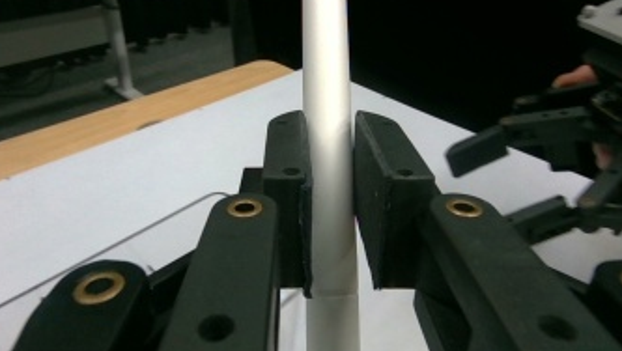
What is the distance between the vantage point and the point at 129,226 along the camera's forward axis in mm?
309

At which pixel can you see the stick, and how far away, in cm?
(329, 111), 11.7 cm

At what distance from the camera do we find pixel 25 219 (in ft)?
1.00

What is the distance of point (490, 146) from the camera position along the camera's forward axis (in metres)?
0.28

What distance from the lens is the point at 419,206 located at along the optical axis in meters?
0.08

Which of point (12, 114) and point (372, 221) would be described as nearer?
point (372, 221)

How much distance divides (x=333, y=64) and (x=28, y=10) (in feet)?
6.73

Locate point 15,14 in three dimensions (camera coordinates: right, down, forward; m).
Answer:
(-1.219, -0.668, 1.616)

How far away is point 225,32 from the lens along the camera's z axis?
256.1 centimetres

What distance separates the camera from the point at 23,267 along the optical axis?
270 millimetres

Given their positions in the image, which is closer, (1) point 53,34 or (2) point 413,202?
(2) point 413,202

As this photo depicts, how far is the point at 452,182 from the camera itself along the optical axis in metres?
0.39

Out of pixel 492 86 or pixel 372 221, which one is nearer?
pixel 372 221

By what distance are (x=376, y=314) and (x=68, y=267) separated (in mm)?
211

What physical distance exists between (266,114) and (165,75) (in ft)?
5.64

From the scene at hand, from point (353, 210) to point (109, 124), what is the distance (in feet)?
1.35

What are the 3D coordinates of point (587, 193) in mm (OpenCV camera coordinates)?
(143, 9, 213)

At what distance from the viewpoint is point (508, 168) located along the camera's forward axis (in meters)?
0.42
